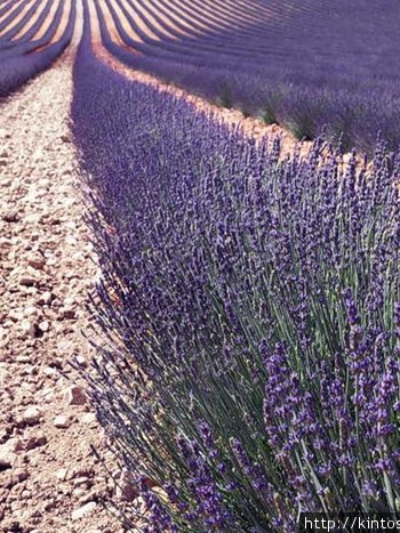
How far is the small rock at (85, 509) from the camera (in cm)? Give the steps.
Edges: (72, 518), (97, 504)
Physical size ~ 7.8 cm
Size in the image = sqrt((97 - 72)**2 + (518 - 504)**2) = 29 px
Focal length ~ 670 px
Depth = focal length * physical size / size in the image = 670 * 7.8 / 29 = 180.2 cm
